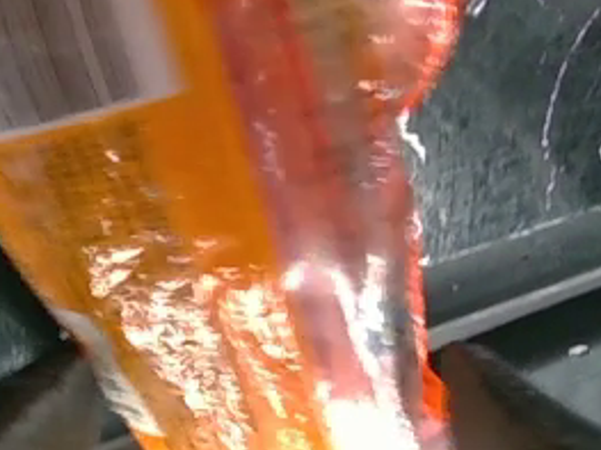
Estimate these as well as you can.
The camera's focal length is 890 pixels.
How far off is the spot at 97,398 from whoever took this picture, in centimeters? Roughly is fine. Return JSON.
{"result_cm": 15}
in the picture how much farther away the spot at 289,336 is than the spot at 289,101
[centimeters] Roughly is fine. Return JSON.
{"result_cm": 2}
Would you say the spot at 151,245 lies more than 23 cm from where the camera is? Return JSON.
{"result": false}
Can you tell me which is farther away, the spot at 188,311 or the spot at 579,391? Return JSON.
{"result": "spot at 579,391"}
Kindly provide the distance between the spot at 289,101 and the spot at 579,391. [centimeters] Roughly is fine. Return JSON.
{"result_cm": 15}
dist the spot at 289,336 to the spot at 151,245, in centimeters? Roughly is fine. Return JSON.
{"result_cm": 3}
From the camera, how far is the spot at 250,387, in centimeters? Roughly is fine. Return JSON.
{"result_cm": 13}
